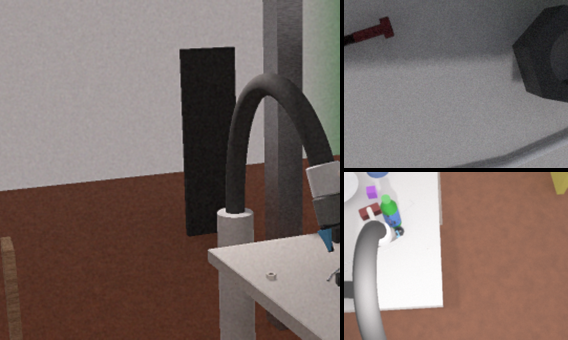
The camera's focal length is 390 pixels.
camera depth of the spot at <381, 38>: 14.3 cm.
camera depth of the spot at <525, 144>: 15.8 cm.
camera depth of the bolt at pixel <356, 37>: 13.6 cm.
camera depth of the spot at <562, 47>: 15.6 cm.
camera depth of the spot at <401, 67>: 14.6 cm.
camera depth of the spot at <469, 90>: 15.1 cm.
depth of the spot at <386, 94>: 14.6 cm.
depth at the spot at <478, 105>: 15.3 cm.
